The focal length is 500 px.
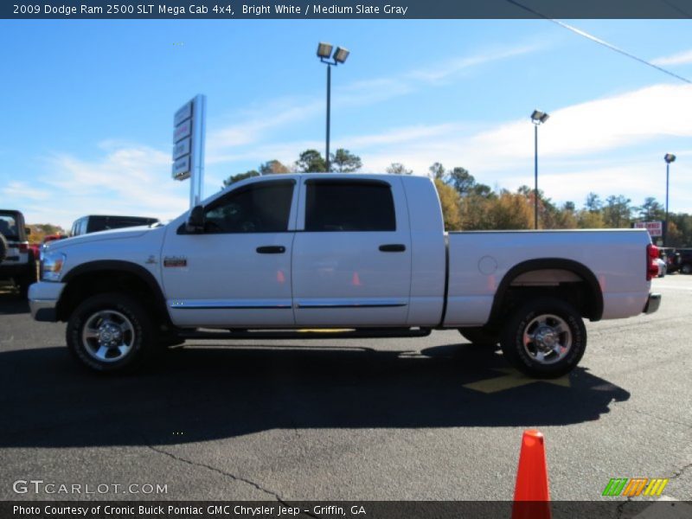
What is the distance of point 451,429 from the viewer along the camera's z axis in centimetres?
380

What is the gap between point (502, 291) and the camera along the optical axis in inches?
199

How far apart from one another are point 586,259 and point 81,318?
5118mm

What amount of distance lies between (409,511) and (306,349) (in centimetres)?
401

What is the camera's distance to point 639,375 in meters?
5.43

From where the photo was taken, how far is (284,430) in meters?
3.76

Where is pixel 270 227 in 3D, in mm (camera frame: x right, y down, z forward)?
(-767, -320, 5113)

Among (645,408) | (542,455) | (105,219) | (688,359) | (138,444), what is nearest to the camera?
(542,455)

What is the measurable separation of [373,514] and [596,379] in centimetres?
360

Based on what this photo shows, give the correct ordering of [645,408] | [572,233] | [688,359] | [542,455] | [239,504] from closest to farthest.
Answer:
[542,455] < [239,504] < [645,408] < [572,233] < [688,359]

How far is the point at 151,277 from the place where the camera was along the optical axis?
16.6ft

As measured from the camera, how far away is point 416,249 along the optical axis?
5.02 m

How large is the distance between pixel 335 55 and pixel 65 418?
15801 millimetres

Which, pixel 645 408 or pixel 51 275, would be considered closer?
pixel 645 408

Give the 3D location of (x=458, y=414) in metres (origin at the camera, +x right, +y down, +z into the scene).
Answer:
(0.92, 1.27, 4.13)

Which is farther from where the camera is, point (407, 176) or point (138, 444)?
point (407, 176)

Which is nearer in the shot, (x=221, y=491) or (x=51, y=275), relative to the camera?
(x=221, y=491)

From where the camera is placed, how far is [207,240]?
508cm

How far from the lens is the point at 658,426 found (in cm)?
394

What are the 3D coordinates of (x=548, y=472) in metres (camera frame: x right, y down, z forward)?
(1.26, 1.33, 3.14)

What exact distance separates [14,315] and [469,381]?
827 centimetres

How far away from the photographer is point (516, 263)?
5.05m

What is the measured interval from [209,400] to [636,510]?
129 inches
